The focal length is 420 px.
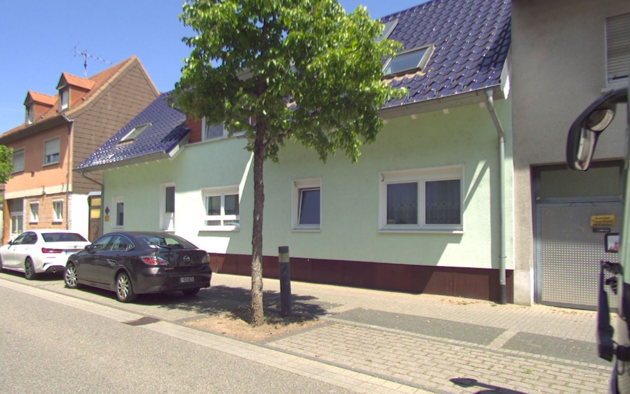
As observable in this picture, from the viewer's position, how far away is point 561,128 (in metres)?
8.50

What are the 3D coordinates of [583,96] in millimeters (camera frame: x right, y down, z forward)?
(4946, -1801, 8339)

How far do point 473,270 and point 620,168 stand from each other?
314 cm

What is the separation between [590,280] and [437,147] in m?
3.83

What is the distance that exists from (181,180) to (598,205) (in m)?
12.3

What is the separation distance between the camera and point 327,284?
11.2m

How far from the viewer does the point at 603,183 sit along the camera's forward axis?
836 cm

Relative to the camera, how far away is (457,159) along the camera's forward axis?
9.47 meters

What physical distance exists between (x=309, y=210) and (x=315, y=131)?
13.0 feet

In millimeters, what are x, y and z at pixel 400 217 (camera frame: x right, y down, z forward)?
(2052, 495, 10495)

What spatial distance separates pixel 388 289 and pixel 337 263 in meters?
1.56

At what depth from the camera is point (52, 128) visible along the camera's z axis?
70.4ft

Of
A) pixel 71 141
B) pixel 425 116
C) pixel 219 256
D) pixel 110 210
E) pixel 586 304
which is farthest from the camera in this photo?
pixel 71 141

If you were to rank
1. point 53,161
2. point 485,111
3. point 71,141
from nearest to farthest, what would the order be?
point 485,111, point 71,141, point 53,161

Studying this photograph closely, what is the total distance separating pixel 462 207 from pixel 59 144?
20.8m

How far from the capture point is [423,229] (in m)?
9.93

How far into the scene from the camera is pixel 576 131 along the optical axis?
831 cm

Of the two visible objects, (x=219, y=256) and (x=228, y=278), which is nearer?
(x=228, y=278)

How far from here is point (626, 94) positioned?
7946 millimetres

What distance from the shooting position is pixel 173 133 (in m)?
15.6

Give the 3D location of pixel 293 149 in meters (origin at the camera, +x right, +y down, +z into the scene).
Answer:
(-0.62, -1.29, 11.93)

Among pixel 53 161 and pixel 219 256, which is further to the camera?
pixel 53 161
